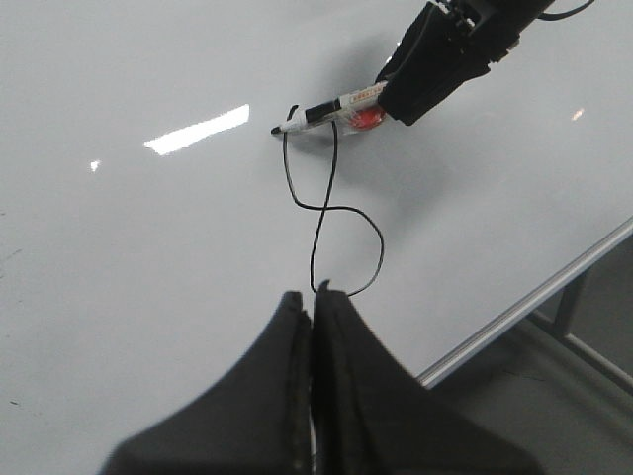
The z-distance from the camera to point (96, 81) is 0.32 meters.
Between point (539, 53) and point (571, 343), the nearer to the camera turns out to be point (539, 53).
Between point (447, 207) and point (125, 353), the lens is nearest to point (125, 353).
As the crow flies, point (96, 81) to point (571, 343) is 1.35 meters.
